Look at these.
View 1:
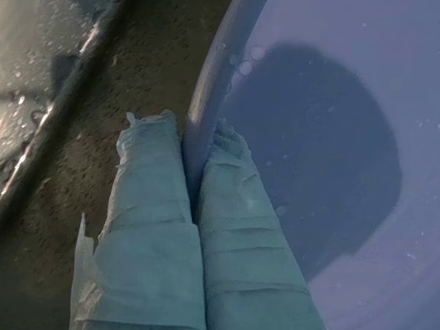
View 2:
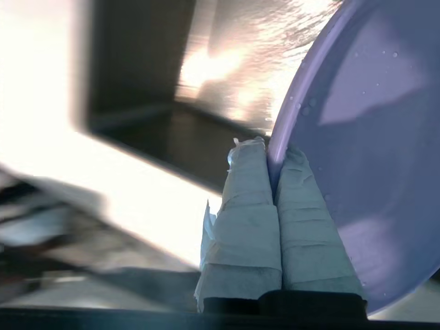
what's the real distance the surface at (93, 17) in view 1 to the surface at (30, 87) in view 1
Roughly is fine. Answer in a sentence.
The straight-line distance between the surface at (93, 17) in view 1 and the surface at (30, 87) in view 1 is 75 millimeters.
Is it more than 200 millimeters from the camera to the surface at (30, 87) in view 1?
Yes
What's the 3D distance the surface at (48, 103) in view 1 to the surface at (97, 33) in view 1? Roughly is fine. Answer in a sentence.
The estimated distance from the surface at (97, 33) in view 1 to the surface at (48, 103) in view 1 is 69 millimeters.
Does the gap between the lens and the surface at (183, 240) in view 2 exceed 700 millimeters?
No
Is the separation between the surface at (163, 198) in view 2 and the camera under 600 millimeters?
Yes
